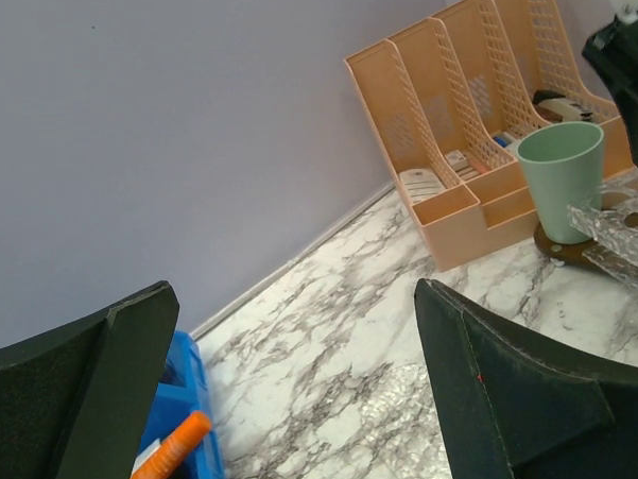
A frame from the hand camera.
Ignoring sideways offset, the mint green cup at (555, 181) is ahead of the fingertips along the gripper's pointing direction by 25.1 cm.
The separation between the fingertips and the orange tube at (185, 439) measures 40.0 cm.
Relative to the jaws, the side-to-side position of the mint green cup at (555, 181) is 27.2 cm right.
